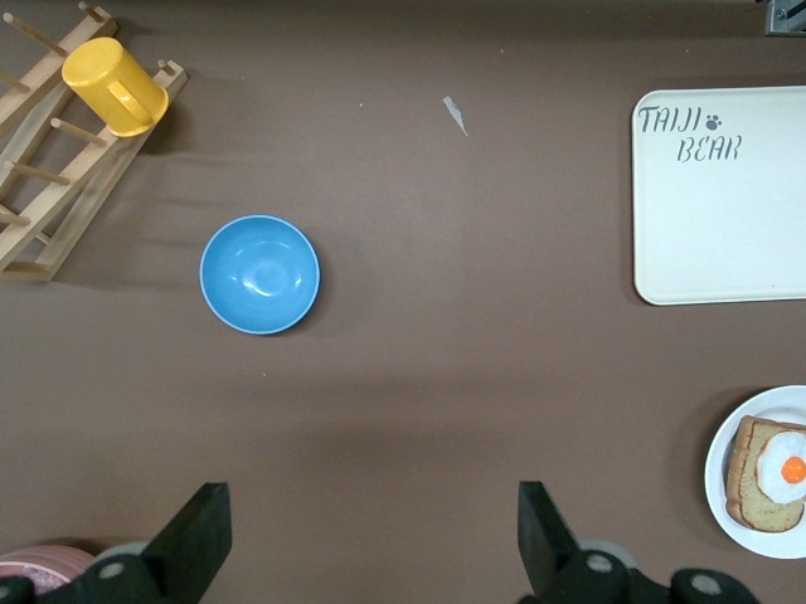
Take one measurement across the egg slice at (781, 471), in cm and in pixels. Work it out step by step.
Real span ≈ 8.7 cm
Edge pixels: (781, 433), (781, 502)
Span in pixels = 502 - 433 = 69 px
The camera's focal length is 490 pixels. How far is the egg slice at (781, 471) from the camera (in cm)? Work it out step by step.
Depth = focal length * real span / span in pixels = 490 * 8.7 / 69 = 61.8 cm
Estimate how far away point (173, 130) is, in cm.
58.6
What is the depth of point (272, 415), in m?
0.610
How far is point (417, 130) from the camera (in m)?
0.595
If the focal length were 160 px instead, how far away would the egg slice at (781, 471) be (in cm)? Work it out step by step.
Depth = focal length * real span / span in pixels = 160 * 8.7 / 69 = 20.2 cm
